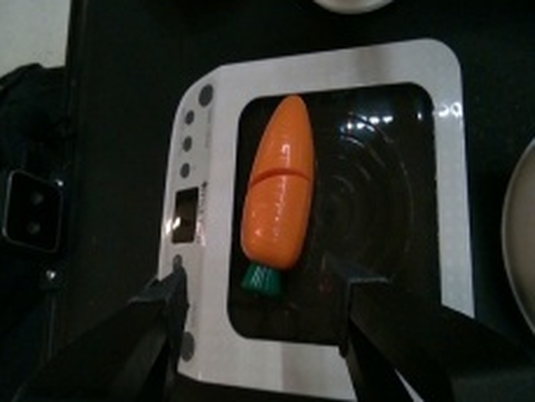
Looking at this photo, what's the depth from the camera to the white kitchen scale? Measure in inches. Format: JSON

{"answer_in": 8.2}

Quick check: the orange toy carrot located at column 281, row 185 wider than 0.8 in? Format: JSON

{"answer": true}

